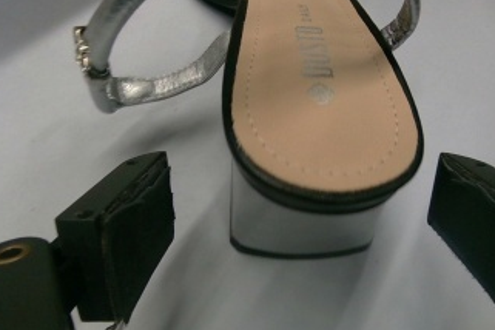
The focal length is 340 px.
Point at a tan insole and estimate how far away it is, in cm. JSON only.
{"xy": [324, 127], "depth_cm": 8.2}
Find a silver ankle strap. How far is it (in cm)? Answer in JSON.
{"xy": [116, 91], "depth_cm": 11.6}
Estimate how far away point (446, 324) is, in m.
0.113
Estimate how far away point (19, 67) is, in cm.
14.7
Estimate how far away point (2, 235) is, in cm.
11.3
